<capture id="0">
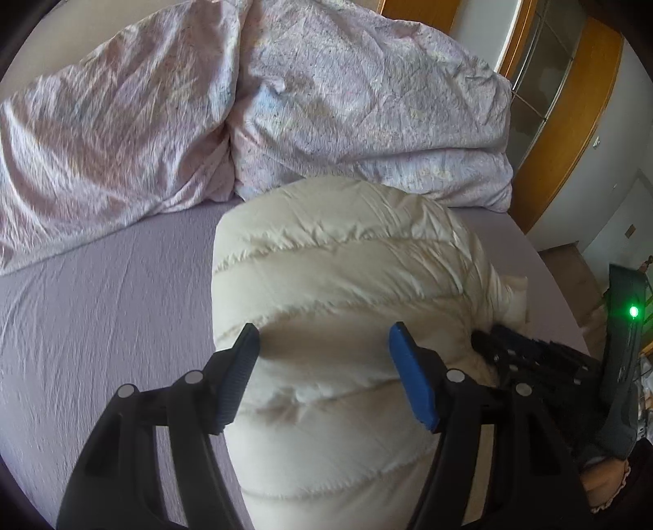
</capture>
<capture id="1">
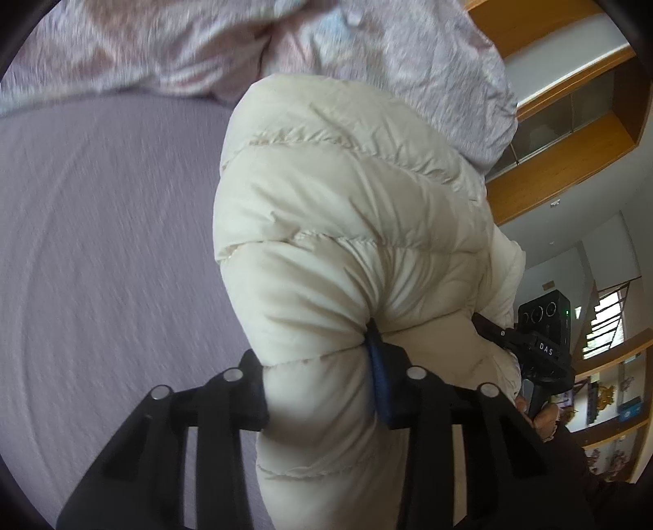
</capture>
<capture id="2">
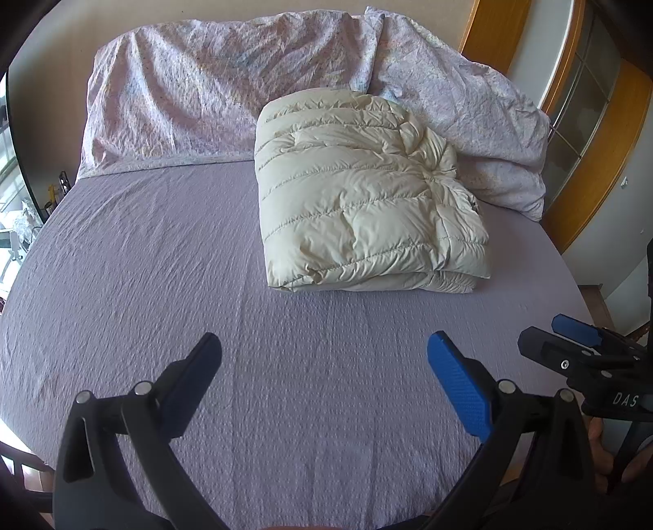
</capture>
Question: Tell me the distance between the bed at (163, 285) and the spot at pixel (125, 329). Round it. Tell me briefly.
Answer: 3 inches or so.

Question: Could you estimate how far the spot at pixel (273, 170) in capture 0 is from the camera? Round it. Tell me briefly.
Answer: That's 12 inches.

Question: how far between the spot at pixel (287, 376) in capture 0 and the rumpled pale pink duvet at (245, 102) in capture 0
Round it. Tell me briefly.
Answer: Just about 13 inches.

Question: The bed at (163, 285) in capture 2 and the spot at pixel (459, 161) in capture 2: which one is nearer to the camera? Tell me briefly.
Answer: The bed at (163, 285) in capture 2 is nearer.

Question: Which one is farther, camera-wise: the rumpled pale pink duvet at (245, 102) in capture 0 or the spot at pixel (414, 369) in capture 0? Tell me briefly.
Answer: It would be the rumpled pale pink duvet at (245, 102) in capture 0.

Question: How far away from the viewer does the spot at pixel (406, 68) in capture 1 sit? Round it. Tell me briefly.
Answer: About 9 inches from the camera.

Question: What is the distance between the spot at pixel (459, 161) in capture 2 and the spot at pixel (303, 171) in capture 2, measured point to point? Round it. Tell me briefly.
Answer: Roughly 17 inches in a straight line.

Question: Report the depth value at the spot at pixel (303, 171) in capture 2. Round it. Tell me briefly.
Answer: It's about 10 inches away.

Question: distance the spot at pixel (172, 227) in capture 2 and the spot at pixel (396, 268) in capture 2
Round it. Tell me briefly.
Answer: approx 11 inches

